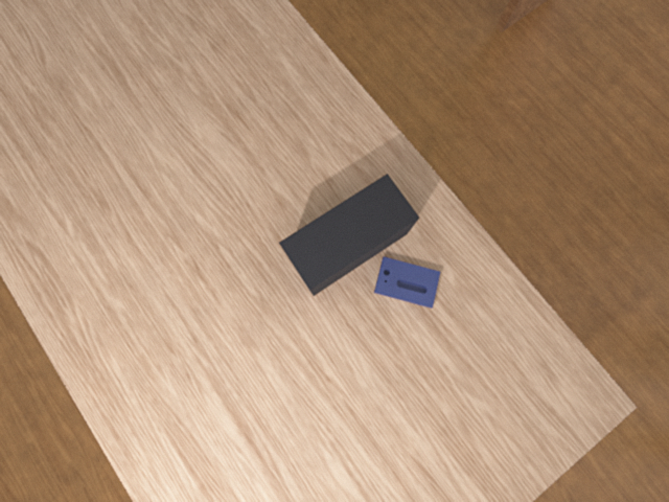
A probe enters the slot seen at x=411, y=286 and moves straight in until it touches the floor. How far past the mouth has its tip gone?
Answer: 1 centimetre
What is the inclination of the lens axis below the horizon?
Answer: 79 deg
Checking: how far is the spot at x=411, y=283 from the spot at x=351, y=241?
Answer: 17 centimetres
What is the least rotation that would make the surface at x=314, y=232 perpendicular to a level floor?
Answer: 90 deg
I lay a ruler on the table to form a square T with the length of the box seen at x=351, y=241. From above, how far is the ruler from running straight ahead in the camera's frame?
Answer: 34 deg
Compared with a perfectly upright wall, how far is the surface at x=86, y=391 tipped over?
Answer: 90 deg
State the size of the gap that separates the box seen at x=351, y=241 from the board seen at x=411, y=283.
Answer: 1 centimetre
